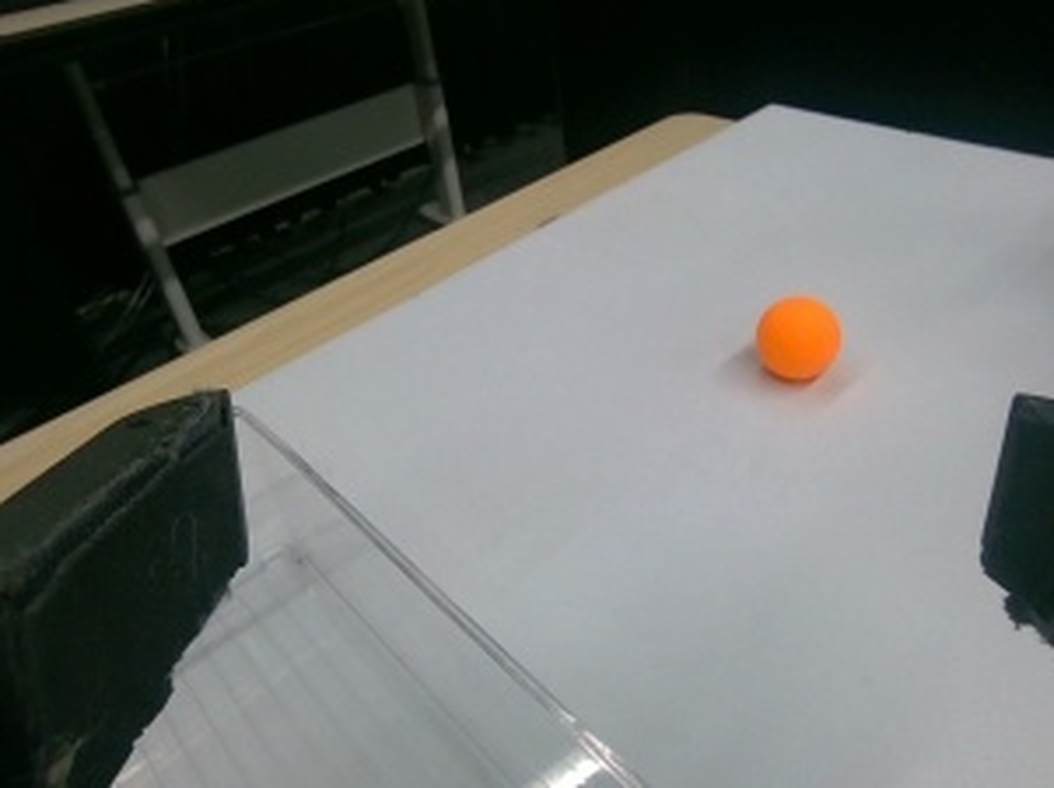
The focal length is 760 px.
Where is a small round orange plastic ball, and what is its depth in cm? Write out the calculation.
Position in the image: (800, 323)
Endpoints: (798, 295), (798, 379)
Span in the image = 379 - 295 = 84 px
Actual span ~ 4.2 cm
Depth = focal length * actual span / span in the image = 760 * 4.2 / 84 = 38.0 cm
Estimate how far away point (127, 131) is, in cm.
164.7
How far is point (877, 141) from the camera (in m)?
0.61
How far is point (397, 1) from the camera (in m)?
1.87
